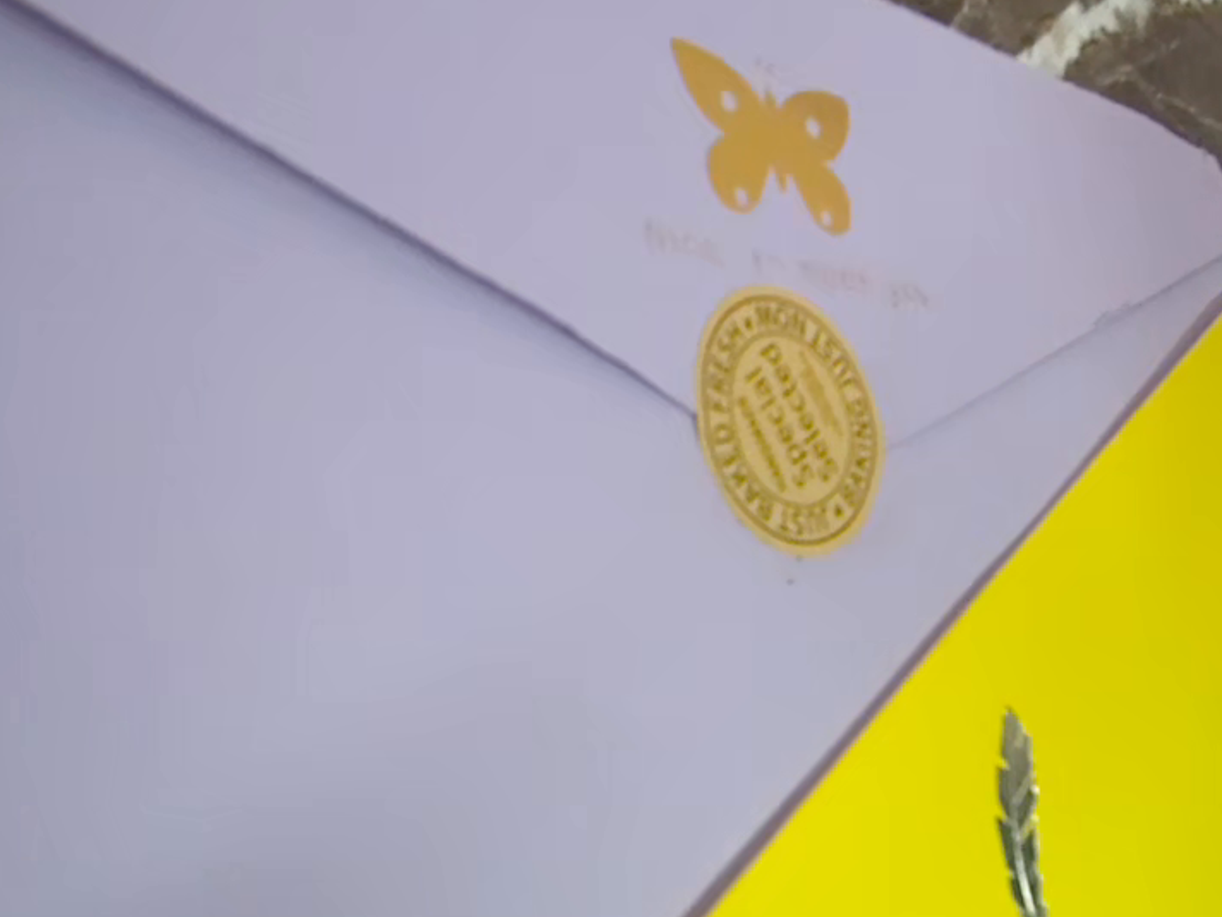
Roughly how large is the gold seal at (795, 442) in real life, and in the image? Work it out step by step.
Actual size ≈ 2.5 cm
Edge pixels: (736, 294), (837, 545)
Size in the image = sqrt((837 - 736)^2 + (545 - 294)^2) = 271 px
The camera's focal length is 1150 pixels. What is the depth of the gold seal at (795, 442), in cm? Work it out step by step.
Distance = focal length * actual size / size in the image = 1150 * 2.5 / 271 = 10.6 cm
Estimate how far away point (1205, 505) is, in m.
0.17
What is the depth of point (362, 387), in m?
0.09
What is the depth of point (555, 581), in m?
0.10
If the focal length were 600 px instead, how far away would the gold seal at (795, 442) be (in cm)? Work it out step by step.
Distance = focal length * actual size / size in the image = 600 * 2.5 / 271 = 5.5 cm
